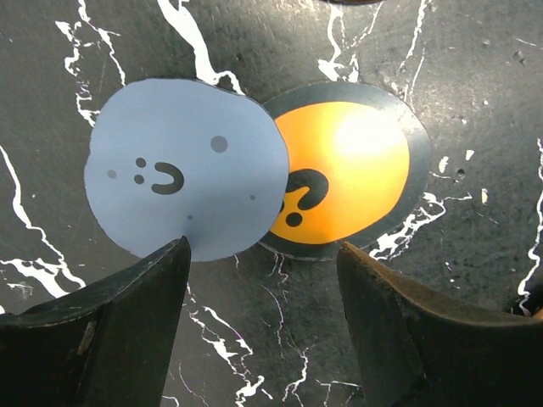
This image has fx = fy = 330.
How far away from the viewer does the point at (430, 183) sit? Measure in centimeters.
15.1

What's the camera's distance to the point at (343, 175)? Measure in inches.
5.8

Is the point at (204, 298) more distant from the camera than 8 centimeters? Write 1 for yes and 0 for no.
1

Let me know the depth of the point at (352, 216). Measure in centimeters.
15.6

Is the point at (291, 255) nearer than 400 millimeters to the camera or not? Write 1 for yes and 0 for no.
1

